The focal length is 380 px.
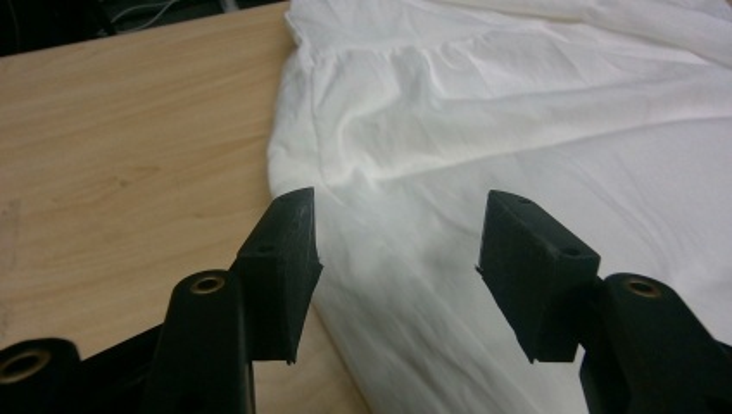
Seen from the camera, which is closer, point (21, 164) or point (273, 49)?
point (21, 164)

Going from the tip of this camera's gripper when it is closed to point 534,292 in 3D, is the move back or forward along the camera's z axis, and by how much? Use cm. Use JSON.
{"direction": "back", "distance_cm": 3.5}

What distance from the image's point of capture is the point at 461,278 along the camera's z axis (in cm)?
19.5

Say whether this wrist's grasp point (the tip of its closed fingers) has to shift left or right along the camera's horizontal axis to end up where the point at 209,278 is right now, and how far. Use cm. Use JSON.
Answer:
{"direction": "left", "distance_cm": 4.0}

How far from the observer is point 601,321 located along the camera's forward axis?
67mm

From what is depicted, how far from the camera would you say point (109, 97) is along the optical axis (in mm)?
296

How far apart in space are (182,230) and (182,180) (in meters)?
0.04

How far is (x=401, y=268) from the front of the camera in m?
0.20

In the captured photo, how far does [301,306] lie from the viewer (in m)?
0.09

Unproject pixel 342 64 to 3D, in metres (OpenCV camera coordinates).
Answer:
(-0.019, -0.113, 0.296)

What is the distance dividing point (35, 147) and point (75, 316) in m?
0.15

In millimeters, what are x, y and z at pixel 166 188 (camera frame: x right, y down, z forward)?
(-127, -12, 237)

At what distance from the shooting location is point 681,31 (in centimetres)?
34.3

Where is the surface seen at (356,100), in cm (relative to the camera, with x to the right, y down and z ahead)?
(-0.7, -7.7, 27.0)

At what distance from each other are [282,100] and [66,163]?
0.15 metres

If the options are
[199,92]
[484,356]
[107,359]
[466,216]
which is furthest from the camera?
[199,92]

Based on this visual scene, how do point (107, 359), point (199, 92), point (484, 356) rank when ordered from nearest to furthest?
point (107, 359), point (484, 356), point (199, 92)

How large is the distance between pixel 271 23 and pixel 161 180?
21.0 centimetres

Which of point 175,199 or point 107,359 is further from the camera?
point 175,199

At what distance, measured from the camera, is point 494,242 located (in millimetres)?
98

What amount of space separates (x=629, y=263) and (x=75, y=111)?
1.270 ft

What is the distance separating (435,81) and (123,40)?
0.970ft

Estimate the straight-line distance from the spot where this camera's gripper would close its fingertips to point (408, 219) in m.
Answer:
0.11

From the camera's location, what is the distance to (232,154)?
25.4 cm

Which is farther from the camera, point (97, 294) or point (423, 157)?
point (423, 157)

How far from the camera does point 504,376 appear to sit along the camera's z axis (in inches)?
6.49

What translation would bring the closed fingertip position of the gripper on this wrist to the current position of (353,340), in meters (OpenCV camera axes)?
(-0.016, 0.055, 0.062)
